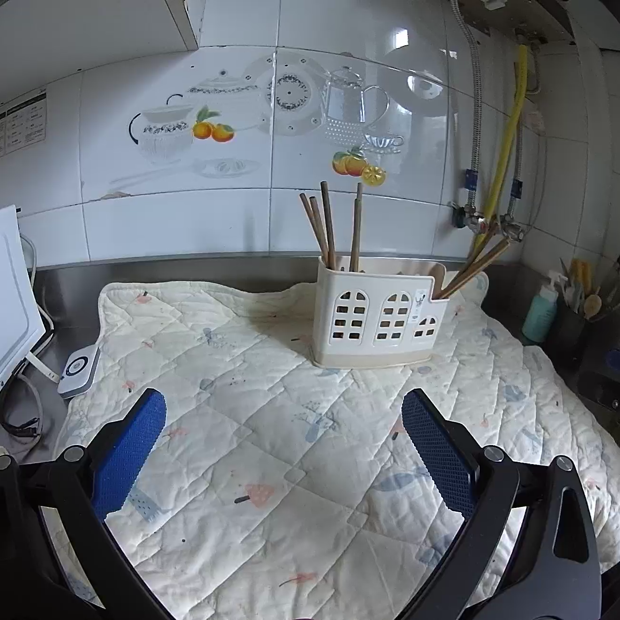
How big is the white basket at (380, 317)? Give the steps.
Physical size ≈ 15.7 cm
Opposite edges: (378, 367), (382, 258)
Apparent size = √((382 − 378)² + (367 − 258)²) = 109 px
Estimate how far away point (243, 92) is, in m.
0.363
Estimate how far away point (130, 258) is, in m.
0.457
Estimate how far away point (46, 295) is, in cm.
44.1
